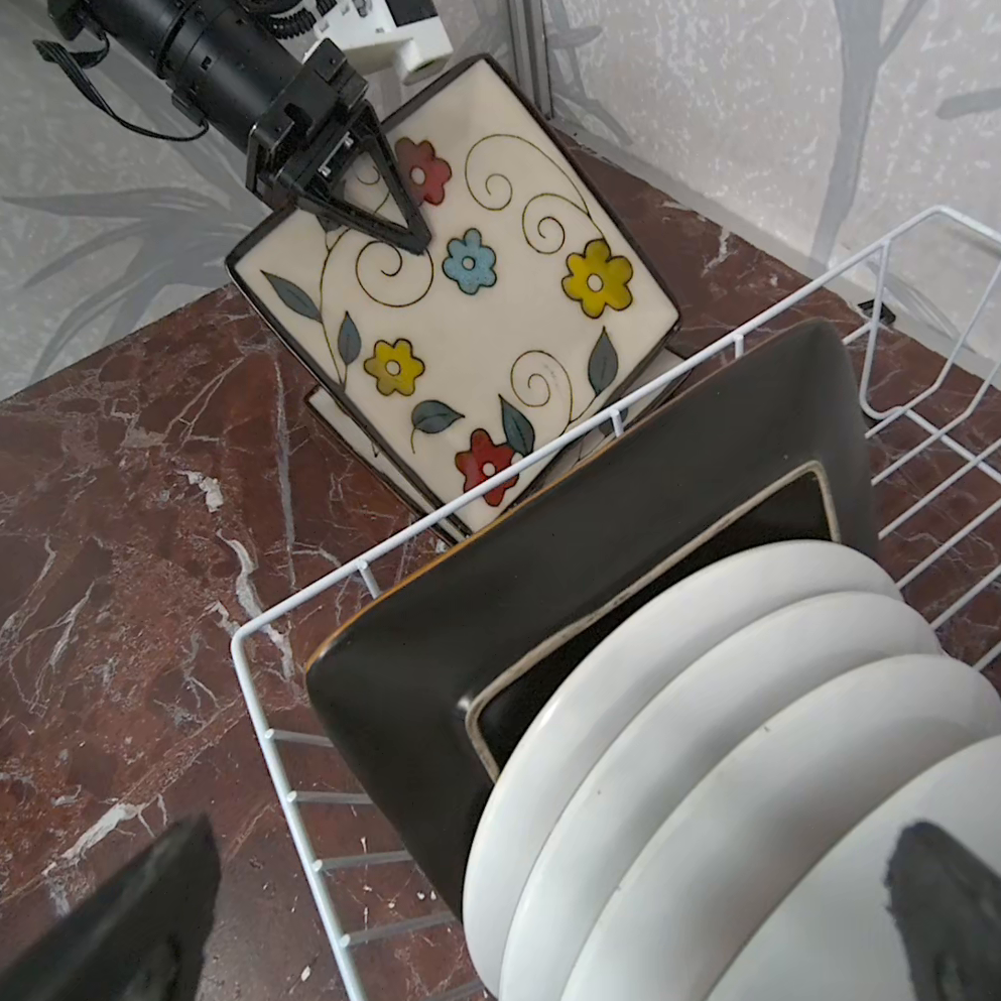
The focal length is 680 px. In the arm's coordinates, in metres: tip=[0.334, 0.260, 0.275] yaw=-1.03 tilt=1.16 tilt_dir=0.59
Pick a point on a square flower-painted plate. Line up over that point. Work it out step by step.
Square flower-painted plate: pixel (478, 342)
Where the gripper would land: (582, 949)
Offset right in the picture: about -0.055 m
Offset up in the picture: about 0.310 m
Picture right, in the arm's axes = (cos(yaw), sin(yaw)) = (cos(-1.03), sin(-1.03)) = (0.515, -0.857)
Picture up, in the arm's axes = (-sin(yaw), cos(yaw)) = (0.857, 0.515)
Move = offset right * picture right + offset up * picture up = -0.055 * (0.515, -0.857) + 0.310 * (0.857, 0.515) = (0.237, 0.207) m
Goal = tip + move = (0.334, 0.260) + (0.237, 0.207) = (0.571, 0.467) m
Distance to move = sqrt(0.237^2 + 0.207^2) = 0.315 m
Lined up before the move (within 0.02 m)? 0.315 >= 0.02, so no
